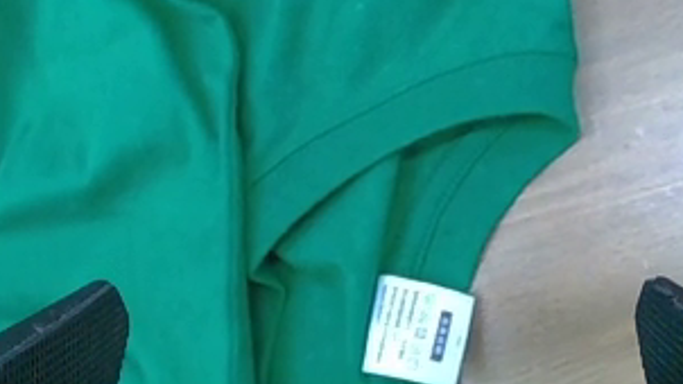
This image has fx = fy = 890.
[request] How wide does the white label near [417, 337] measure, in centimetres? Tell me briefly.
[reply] A gripper closing on the white label near [417, 337] needs an opening of about 2.9 cm.
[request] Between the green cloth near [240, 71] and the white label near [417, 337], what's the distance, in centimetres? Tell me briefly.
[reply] The green cloth near [240, 71] and the white label near [417, 337] are 10.3 cm apart.
